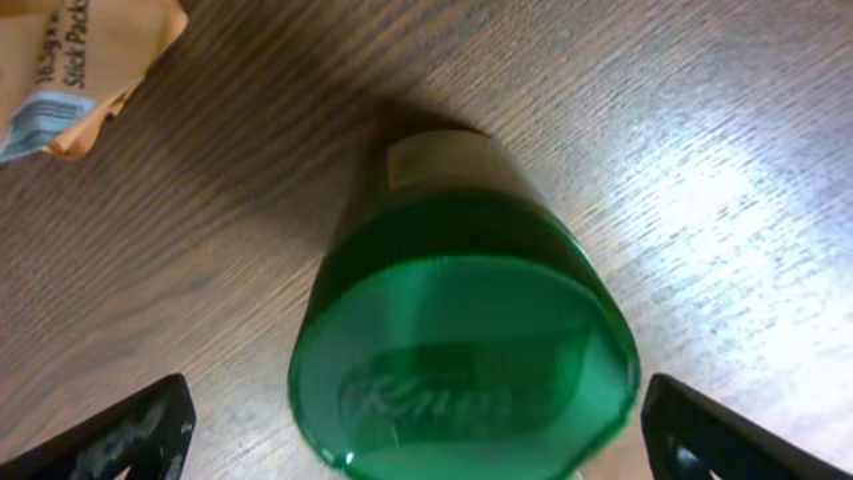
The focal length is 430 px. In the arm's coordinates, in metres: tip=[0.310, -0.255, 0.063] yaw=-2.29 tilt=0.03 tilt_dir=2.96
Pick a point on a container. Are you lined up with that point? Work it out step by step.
Container: pixel (467, 362)
Going straight down, the gripper lands at: (421, 397)
Gap right in the picture: about 0.008 m
Gap up in the picture: about 0.019 m
Picture right, in the arm's axes = (cos(yaw), sin(yaw)) = (cos(-2.29), sin(-2.29)) = (-0.659, -0.752)
Picture up, in the arm's axes = (-sin(yaw), cos(yaw)) = (0.752, -0.659)
Move = gap right * picture right + gap up * picture up = 0.008 * (-0.659, -0.752) + 0.019 * (0.752, -0.659) = (0.009, -0.019) m
New position = tip + move = (0.310, -0.255) + (0.009, -0.019) = (0.319, -0.274) m
Distance to move = sqrt(0.009^2 + (-0.019)^2) = 0.021 m
Lined up (within 0.02 m)? 0.021 >= 0.02, so no
